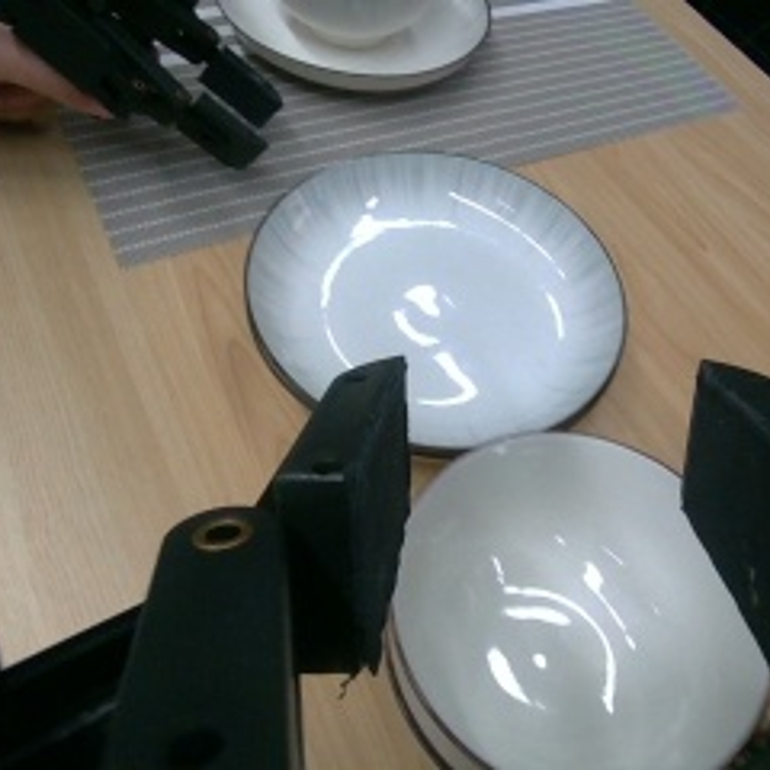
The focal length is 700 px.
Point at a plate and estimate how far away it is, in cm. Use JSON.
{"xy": [428, 264], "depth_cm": 36.7}
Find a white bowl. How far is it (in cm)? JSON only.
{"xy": [579, 662], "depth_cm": 22.4}
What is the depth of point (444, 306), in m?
0.356
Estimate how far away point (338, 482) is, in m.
0.071
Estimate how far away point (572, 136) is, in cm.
47.1
